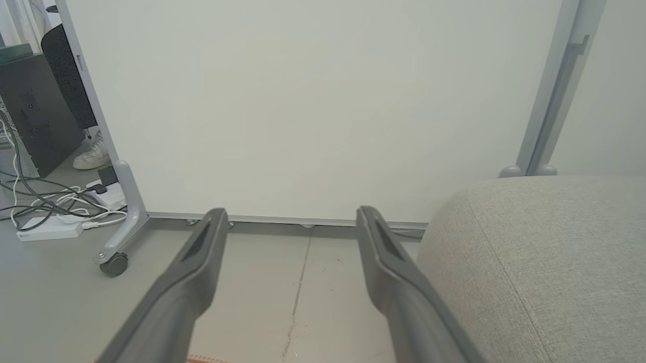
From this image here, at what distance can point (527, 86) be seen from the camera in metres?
0.68

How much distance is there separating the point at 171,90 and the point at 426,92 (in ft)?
1.84

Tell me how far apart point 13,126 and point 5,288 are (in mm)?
727

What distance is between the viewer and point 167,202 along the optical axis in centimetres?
86.3

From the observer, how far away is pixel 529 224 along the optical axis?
378 millimetres

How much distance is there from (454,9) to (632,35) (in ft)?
1.11

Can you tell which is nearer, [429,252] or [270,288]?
[429,252]

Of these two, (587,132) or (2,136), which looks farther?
(2,136)

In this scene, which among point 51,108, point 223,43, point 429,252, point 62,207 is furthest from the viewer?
point 51,108

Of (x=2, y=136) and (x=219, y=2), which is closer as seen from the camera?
(x=219, y=2)

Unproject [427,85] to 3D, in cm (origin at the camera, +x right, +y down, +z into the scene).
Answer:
(21.2, -19.8, 67.7)

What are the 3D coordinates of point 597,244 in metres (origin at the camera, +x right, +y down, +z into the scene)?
(0.260, 0.059, 0.332)

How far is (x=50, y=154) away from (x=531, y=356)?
177.1cm

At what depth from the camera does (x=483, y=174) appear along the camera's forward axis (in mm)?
782

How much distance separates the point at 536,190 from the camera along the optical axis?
43.7 centimetres

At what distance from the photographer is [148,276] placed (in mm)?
767

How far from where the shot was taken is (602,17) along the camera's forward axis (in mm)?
606

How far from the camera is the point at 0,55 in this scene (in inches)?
39.03

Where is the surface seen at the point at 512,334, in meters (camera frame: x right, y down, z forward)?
(0.159, 0.130, 0.295)

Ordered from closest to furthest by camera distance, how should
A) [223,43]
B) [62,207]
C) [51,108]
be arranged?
[223,43] → [62,207] → [51,108]

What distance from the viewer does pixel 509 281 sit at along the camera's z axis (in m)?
0.33

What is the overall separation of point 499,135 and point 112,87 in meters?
0.88

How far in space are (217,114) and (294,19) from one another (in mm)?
272
